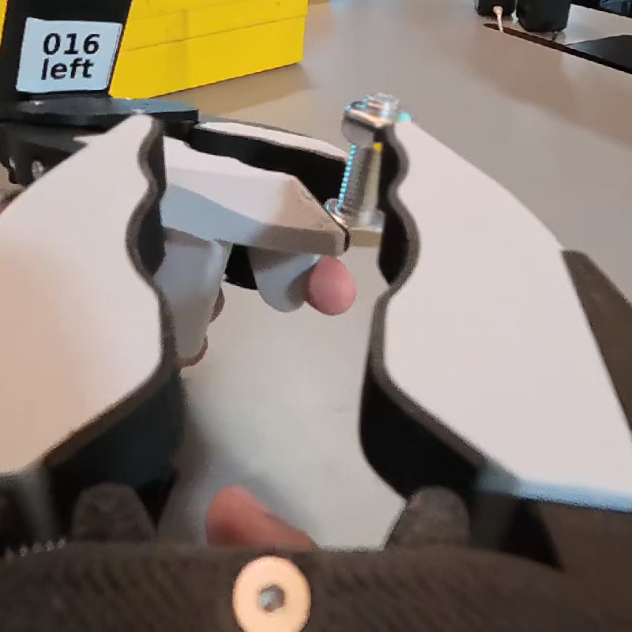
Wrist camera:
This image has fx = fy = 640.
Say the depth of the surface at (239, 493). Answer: 24.5 cm
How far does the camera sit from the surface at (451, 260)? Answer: 9.4 cm
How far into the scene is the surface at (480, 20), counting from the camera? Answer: 76.1 cm
